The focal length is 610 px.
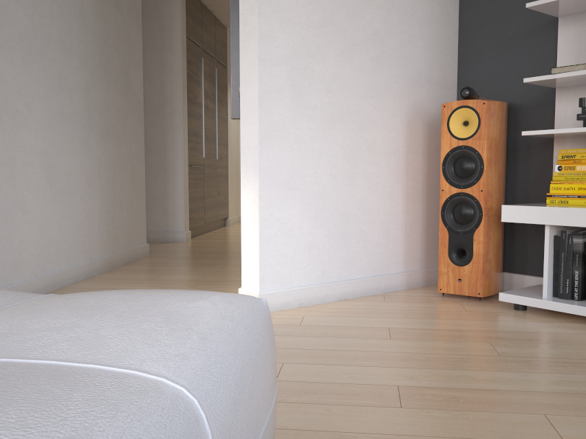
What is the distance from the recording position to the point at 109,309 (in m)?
0.90

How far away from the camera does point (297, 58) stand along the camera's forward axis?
289 cm

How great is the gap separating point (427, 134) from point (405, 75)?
37 centimetres

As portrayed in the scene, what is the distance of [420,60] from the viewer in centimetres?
342

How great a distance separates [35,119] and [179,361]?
9.44 ft

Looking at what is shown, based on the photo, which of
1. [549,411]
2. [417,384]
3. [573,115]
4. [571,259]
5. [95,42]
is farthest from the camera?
[95,42]

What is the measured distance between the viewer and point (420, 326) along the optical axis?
2.58 metres

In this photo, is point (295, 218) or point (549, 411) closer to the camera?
point (549, 411)

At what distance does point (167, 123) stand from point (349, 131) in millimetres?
3181

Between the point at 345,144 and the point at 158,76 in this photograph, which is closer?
the point at 345,144

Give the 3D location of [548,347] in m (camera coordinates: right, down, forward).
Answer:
(0.95, 0.48, 2.26)

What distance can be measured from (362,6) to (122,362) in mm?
2779

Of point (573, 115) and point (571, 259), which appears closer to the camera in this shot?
point (571, 259)

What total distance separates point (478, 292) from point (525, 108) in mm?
1031

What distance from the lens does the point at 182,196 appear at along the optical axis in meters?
5.92

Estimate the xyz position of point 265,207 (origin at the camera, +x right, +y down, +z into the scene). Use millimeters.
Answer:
(-126, -54, 2821)

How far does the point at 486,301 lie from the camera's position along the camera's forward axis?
3108 millimetres

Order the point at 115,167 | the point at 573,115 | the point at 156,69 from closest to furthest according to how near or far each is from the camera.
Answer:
the point at 573,115
the point at 115,167
the point at 156,69

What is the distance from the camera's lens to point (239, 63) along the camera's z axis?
292 centimetres

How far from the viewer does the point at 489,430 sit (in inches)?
59.9

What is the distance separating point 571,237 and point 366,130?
1.12 meters

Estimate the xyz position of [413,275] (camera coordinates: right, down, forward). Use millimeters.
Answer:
(685, 321, 3465)

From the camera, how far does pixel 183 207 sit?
5921 millimetres
